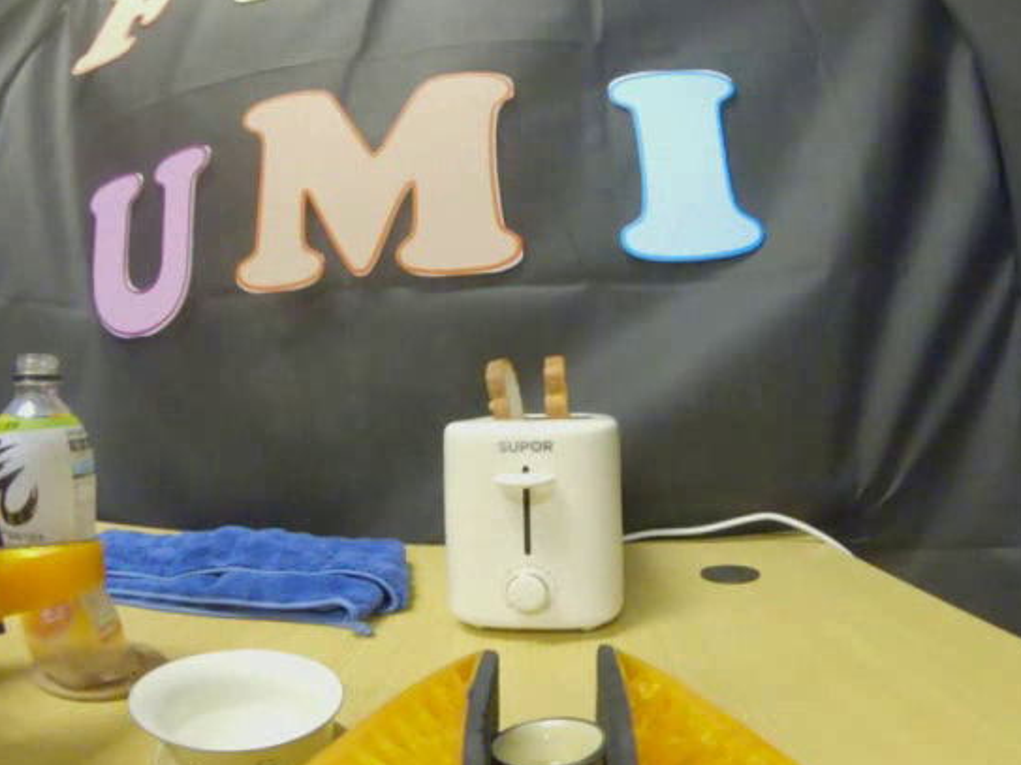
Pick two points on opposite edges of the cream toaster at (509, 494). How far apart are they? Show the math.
Actual size: about 13.3 cm
Endpoints: (443, 496), (622, 493)
Size in pixels = sqrt((622 - 443)^2 + (496 - 493)^2) = 179 px
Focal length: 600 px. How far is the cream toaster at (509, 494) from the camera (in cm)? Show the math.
Distance from the camera = focal length * actual size / size in pixels = 600 * 13.3 / 179 = 44.6 cm
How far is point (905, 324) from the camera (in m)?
0.68
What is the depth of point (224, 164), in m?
0.74
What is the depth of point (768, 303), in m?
0.70
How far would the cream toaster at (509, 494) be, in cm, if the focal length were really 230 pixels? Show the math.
Distance from the camera = focal length * actual size / size in pixels = 230 * 13.3 / 179 = 17.1 cm
